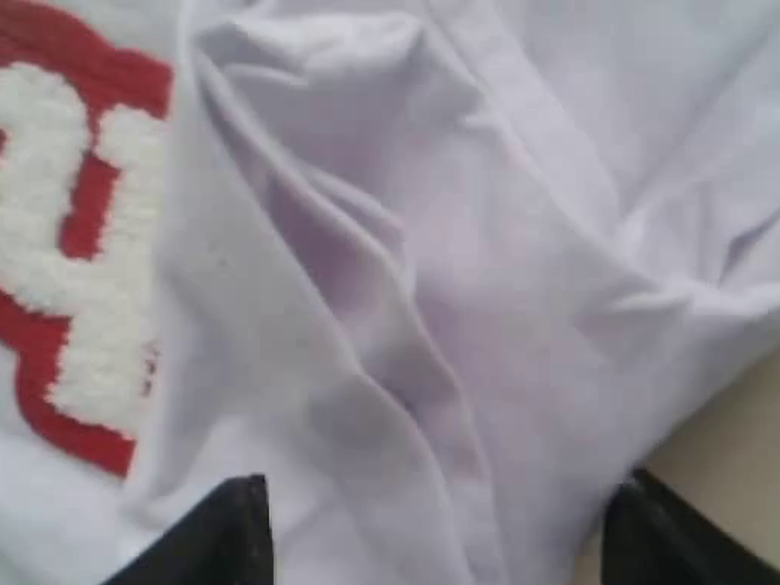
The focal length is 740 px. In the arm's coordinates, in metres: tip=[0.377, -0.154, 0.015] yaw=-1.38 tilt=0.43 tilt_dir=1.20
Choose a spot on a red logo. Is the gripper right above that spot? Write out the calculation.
Red logo: pixel (50, 257)
Spot straight below the gripper: (475, 485)
Error right in the picture ≈ -0.086 m
Error up in the picture ≈ 0.041 m
Picture right, in the arm's axes = (cos(yaw), sin(yaw)) = (cos(-1.38), sin(-1.38)) = (0.190, -0.982)
Picture up, in the arm's axes = (-sin(yaw), cos(yaw)) = (0.982, 0.190)
Move = error right × picture right + error up × picture up = -0.086 × (0.190, -0.982) + 0.041 × (0.982, 0.190) = (0.024, 0.092) m
New position = tip + move = (0.377, -0.154) + (0.024, 0.092) = (0.401, -0.062) m
Distance to move = √(0.024² + 0.092²) = 0.095 m
Lined up (within 0.02 m)? 0.095 ≥ 0.02, so no
